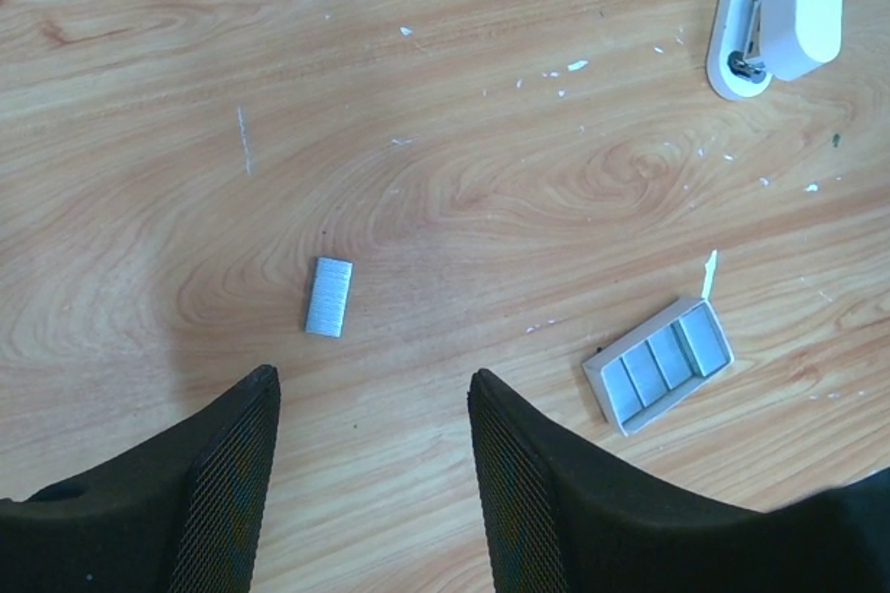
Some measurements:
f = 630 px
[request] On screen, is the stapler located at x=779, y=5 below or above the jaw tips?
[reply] In the photo, the stapler located at x=779, y=5 is above the jaw tips.
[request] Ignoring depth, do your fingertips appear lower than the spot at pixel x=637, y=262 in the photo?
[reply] Yes.
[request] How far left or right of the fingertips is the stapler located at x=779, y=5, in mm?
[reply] The left/right gap between the gripper fingers and the stapler located at x=779, y=5 measures 148mm to the right.
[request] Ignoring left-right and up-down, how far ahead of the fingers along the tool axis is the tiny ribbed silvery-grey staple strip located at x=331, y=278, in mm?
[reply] For the fingertips to be even with the tiny ribbed silvery-grey staple strip located at x=331, y=278, the arm must advance 62mm.
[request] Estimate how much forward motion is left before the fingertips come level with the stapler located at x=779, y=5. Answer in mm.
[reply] The remaining forward travel before the fingers are even with the stapler located at x=779, y=5 is 152mm.
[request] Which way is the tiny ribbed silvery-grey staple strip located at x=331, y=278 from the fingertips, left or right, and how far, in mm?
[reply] The lateral offset of the tiny ribbed silvery-grey staple strip located at x=331, y=278 from the gripper fingertips is 15mm to the left.
